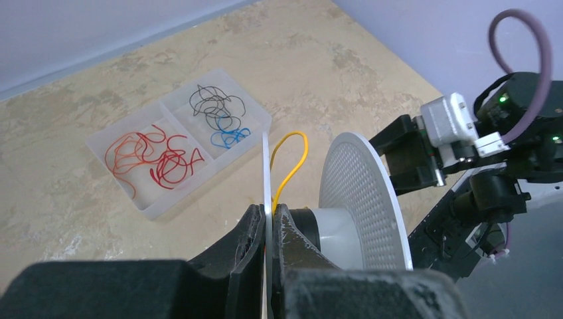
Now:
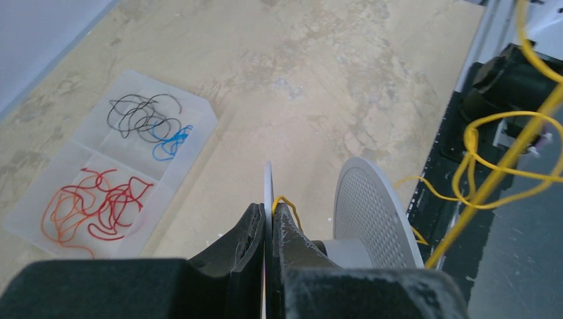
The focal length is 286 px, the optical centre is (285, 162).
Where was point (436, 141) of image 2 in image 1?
[424, 220]
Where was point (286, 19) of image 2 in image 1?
[346, 82]
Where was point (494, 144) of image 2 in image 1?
[466, 241]
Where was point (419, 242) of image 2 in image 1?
hidden
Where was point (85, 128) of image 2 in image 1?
[171, 97]
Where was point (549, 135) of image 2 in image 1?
[507, 250]
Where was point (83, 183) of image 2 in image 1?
[149, 135]
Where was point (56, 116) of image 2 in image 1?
[146, 76]
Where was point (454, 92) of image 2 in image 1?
[450, 190]
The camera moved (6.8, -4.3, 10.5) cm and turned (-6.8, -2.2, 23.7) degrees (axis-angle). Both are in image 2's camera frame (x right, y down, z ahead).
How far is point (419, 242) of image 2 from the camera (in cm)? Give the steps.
Same point in image 1: hidden, so can't triangulate
Depth by eye: about 40.6 cm
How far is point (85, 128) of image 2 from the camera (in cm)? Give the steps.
Same point in image 1: (171, 97)
Lens distortion: small
Corrected for the turn = (171, 97) rotated by (6.8, 2.2, -23.7) degrees = (157, 113)
Shift in x = 157 - 85 = 72 px
Pixels from centre = 157 - 285 = -128 px
Depth = (focal length * move right - pixels from centre * move ahead) / shift = (286 * 6.8 - (-128) * 10.5) / 72 = (1944.8 - (-1344)) / 72 = 3288.8 / 72 = 45.7 cm
